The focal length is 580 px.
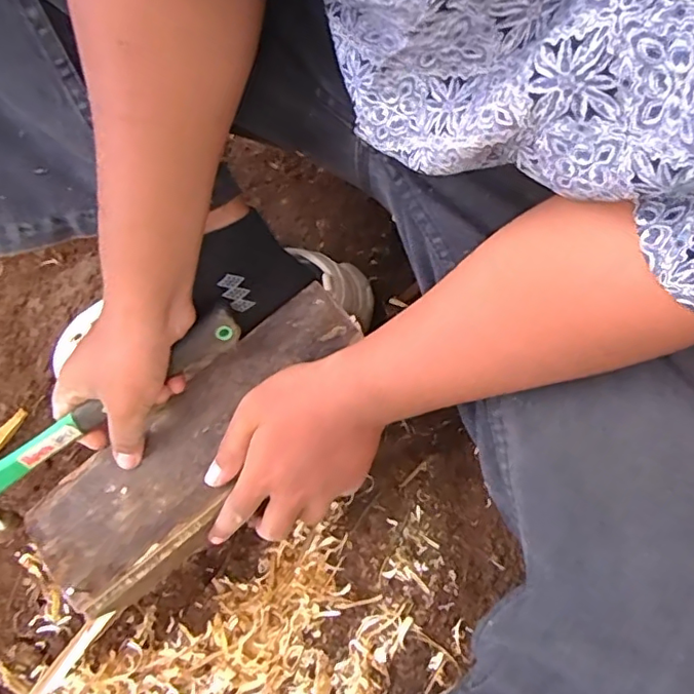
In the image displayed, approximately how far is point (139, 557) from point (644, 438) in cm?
34.3

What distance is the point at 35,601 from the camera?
0.544 m

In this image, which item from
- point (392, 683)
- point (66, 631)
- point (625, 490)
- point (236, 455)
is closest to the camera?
point (625, 490)

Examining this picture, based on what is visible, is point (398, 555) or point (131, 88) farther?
point (398, 555)

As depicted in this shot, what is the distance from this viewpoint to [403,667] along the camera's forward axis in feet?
1.574

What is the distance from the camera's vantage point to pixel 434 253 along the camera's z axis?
1.179ft

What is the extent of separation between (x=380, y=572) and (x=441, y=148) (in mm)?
362

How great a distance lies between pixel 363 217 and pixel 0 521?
41.2cm

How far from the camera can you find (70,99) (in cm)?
36.0

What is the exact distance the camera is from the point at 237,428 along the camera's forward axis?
1.318 ft

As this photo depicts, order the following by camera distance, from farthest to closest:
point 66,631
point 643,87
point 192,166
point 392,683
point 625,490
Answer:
point 66,631 > point 392,683 > point 192,166 > point 625,490 > point 643,87

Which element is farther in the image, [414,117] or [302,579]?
[302,579]

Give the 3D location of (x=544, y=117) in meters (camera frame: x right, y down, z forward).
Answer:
(0.069, -0.080, 0.204)

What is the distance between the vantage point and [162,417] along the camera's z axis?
44.3 centimetres

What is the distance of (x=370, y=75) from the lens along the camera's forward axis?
0.300 metres

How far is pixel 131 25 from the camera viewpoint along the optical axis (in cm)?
28.3

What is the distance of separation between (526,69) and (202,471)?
33.8 centimetres

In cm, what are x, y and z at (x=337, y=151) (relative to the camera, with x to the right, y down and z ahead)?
(-0.7, -13.2, 39.3)

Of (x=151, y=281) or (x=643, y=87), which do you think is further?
(x=151, y=281)

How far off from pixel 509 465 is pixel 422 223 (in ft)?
0.503

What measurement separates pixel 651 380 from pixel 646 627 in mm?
111

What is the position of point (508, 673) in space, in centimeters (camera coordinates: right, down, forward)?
(9.1, 18.3, 32.7)

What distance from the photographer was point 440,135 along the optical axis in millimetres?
261
